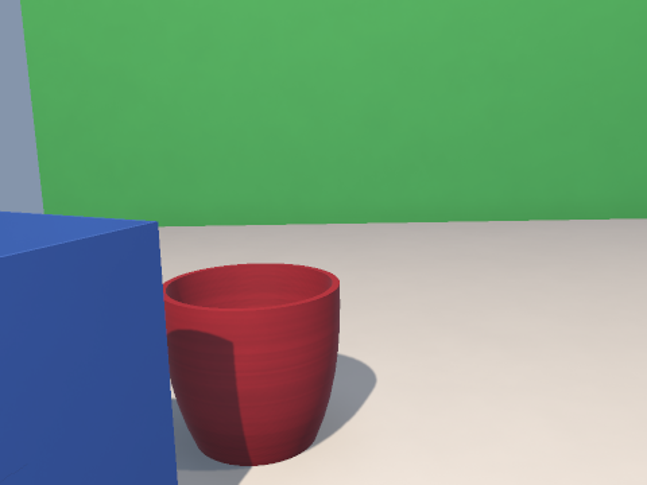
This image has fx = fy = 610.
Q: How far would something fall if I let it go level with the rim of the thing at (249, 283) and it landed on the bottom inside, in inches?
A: About 3.1 in
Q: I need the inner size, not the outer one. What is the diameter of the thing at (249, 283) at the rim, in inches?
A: About 3.4 in
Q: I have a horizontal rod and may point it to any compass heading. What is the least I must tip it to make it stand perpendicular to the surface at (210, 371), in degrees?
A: About 4°
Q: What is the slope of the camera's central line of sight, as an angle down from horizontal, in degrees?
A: About 11°
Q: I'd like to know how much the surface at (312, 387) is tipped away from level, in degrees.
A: About 82°
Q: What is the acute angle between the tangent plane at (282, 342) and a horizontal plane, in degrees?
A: About 88°
